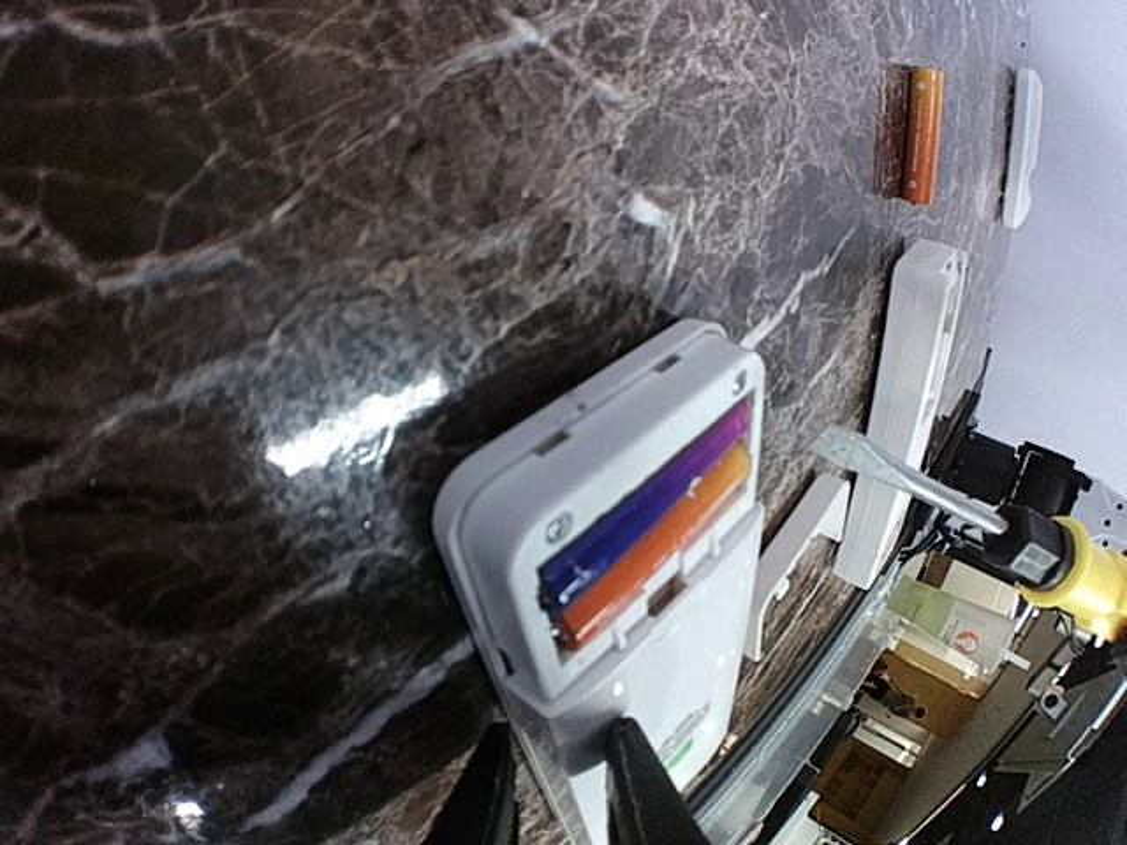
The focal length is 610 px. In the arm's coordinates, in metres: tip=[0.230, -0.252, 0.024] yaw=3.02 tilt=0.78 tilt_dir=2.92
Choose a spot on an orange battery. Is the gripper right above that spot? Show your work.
Orange battery: at (596, 608)
Where the gripper would land: (515, 705)
Error right in the picture ≈ 0.003 m
Error up in the picture ≈ 0.035 m
Picture right, in the arm's axes = (cos(yaw), sin(yaw)) = (cos(3.02), sin(3.02)) = (-0.993, 0.121)
Picture up, in the arm's axes = (-sin(yaw), cos(yaw)) = (-0.121, -0.993)
Move = error right × picture right + error up × picture up = 0.003 × (-0.993, 0.121) + 0.035 × (-0.121, -0.993) = (-0.007, -0.034) m
New position = tip + move = (0.230, -0.252) + (-0.007, -0.034) = (0.223, -0.286) m
Distance to move = √((-0.007)² + (-0.034)²) = 0.035 m
Lined up (within 0.02 m)? 0.035 ≥ 0.02, so no
